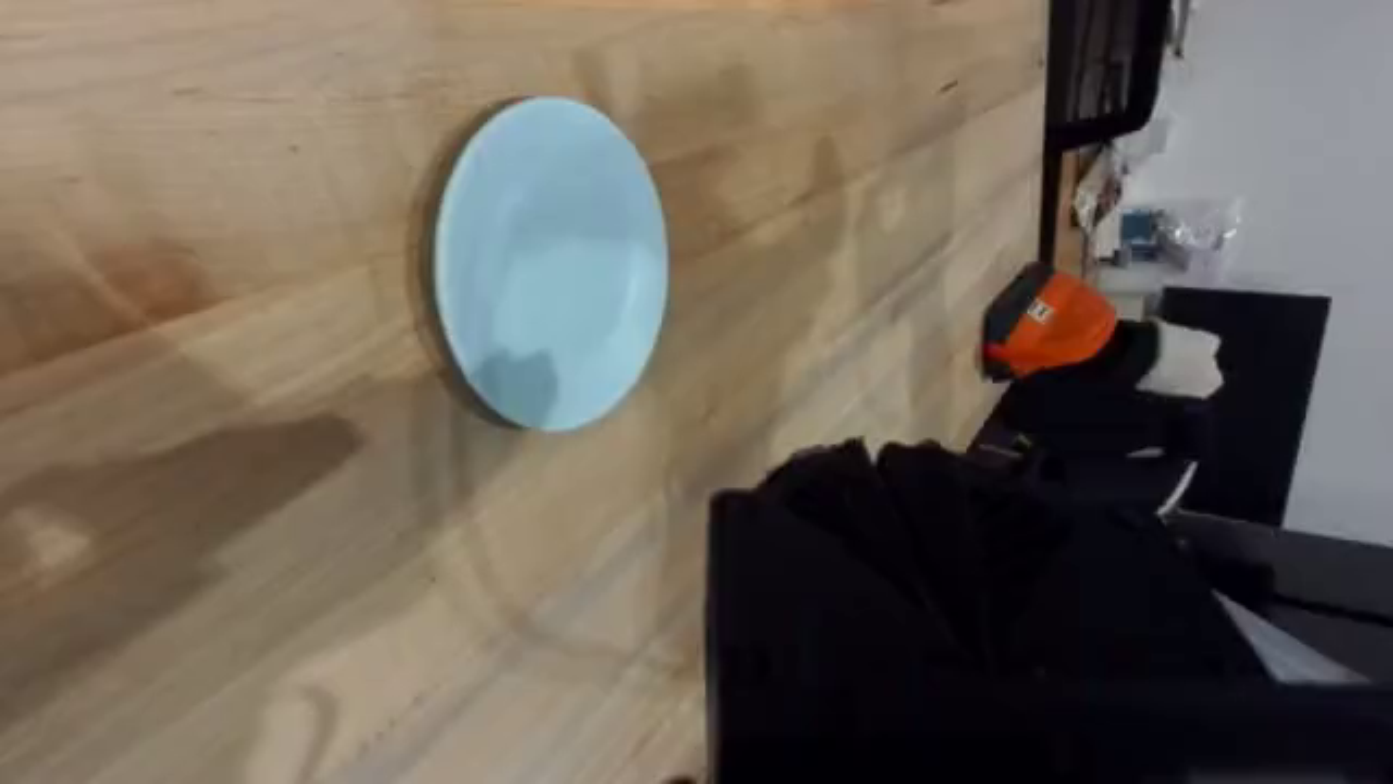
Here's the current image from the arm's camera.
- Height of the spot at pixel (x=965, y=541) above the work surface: 6.9 inches.
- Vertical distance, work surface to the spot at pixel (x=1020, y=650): 7.4 inches.
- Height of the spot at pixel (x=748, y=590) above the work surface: 6.0 inches.
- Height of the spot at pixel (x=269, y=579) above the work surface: 0.0 inches.
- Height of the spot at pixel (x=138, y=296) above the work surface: 0.0 inches.
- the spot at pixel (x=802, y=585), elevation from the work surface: 6.2 inches.
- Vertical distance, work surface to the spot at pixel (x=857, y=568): 6.4 inches.
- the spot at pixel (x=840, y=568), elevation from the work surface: 6.4 inches.
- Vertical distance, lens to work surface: 8.1 inches.
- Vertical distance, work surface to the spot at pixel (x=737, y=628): 6.1 inches.
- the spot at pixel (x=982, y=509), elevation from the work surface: 6.8 inches.
